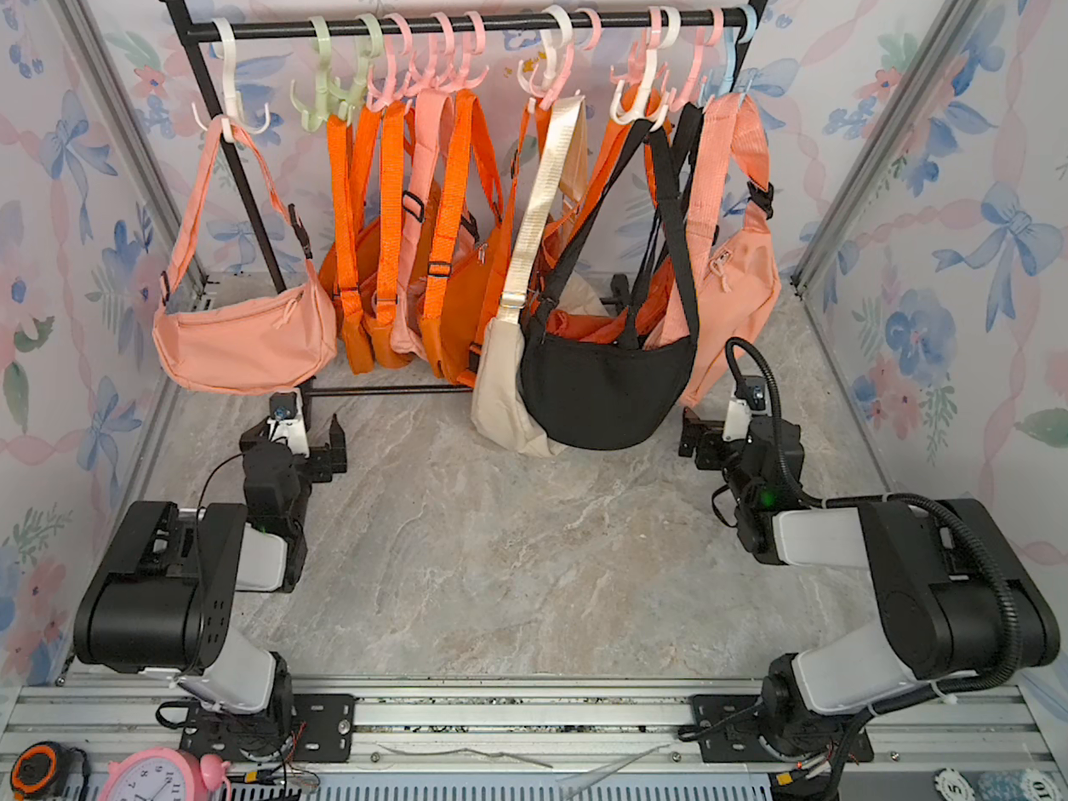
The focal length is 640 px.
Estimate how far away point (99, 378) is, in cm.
95.1
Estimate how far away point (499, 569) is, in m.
0.88
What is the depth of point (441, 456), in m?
0.99
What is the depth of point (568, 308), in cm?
104.3
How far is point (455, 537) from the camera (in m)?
0.91
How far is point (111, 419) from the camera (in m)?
0.98
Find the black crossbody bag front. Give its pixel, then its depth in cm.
(578, 392), 96.5 cm
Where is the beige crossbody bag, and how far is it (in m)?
(499, 411), 0.918 m
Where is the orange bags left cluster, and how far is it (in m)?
(416, 268), 0.872 m
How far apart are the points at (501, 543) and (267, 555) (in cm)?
34.9
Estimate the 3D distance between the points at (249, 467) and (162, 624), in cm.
27.9
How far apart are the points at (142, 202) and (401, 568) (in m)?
0.75
